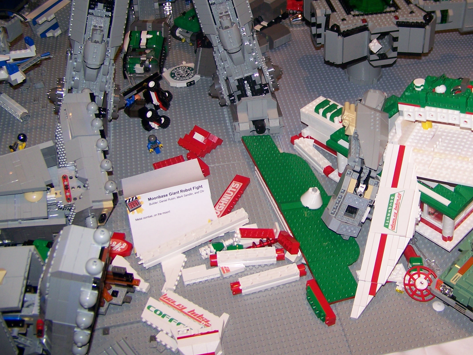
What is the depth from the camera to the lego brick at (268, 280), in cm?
82.5
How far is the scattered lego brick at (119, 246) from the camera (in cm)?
86.9
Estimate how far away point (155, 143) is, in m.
1.004
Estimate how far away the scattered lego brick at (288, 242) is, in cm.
85.9
